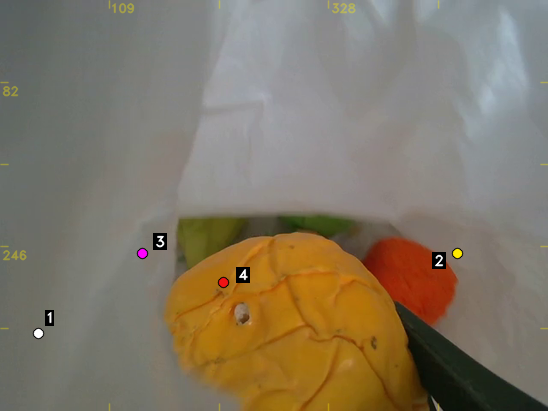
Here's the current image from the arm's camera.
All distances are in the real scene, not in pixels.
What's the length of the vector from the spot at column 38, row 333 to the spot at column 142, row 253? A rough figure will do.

approx 9 centimeters

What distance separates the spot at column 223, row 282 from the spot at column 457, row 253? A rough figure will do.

~24 centimeters

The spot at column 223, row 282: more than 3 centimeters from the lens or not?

yes

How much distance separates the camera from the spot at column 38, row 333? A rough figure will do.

Estimated at 23 centimeters.

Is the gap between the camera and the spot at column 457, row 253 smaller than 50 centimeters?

yes

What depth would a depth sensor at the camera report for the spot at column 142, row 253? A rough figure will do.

The depth is 26 centimeters.

